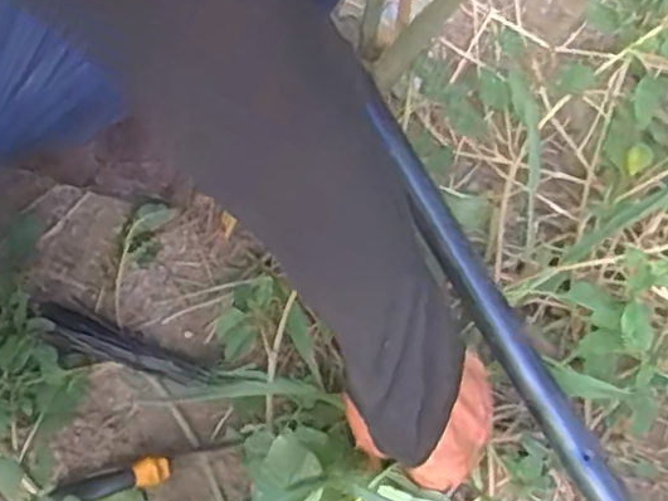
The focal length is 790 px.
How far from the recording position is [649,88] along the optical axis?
595 mm

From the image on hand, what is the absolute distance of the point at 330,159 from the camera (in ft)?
1.060

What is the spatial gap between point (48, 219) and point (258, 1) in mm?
399

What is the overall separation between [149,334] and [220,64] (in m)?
0.342

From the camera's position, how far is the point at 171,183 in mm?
610

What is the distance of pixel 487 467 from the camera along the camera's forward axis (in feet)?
1.874

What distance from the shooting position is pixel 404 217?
13.97 inches

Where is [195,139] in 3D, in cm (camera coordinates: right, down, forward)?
(-5.5, -4.4, 31.5)

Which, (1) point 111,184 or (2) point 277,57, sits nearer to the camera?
(2) point 277,57

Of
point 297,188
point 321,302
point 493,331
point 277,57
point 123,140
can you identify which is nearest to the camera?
point 277,57

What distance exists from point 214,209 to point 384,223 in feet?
1.029

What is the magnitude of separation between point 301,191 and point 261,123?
0.112 feet

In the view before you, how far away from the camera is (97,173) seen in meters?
0.585

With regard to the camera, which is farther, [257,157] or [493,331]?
[493,331]

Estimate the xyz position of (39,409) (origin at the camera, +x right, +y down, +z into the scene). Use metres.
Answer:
(-0.215, 0.116, 0.560)

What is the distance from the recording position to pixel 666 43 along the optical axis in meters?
0.593

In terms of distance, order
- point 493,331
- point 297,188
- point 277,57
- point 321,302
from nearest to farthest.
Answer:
point 277,57 → point 297,188 → point 321,302 → point 493,331

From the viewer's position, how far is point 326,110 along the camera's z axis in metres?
0.309

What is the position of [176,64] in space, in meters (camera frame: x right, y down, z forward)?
(-0.059, -0.070, 0.298)

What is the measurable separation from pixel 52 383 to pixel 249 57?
14.20 inches

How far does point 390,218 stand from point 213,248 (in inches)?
11.95

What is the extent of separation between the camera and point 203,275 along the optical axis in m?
0.621
